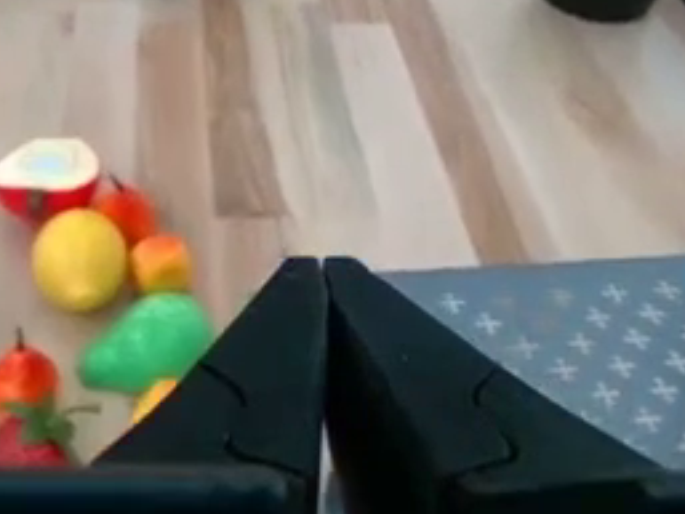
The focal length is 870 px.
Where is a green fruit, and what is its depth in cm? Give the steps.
Position in the image: (161, 336)
Opposite edges: (107, 390), (196, 302)
Apparent span = √((196 - 107)² + (390 - 302)²) = 125 px
True span ≈ 5.4 cm
Distance from the camera = focal length × true span / apparent span = 870 × 5.4 / 125 = 37.6 cm
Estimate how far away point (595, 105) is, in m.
0.544
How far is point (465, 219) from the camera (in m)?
0.462
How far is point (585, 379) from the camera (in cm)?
22.6
